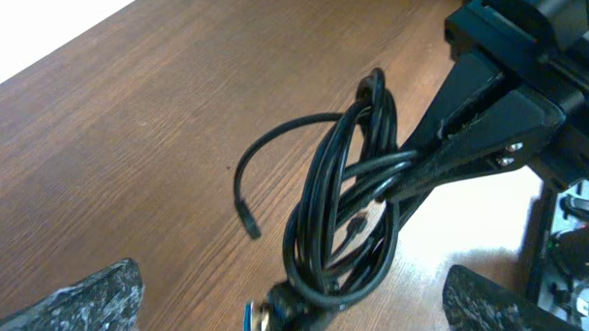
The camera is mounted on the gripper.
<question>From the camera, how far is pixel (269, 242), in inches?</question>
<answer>15.0 in</answer>
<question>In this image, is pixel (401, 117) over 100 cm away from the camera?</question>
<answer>no</answer>
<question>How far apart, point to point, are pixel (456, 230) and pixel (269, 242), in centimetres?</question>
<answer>25.1 cm</answer>
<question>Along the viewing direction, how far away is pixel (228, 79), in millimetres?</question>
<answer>497 mm</answer>
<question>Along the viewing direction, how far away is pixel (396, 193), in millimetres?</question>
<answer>162 mm</answer>
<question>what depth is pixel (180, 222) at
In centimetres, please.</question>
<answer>38.2 cm</answer>
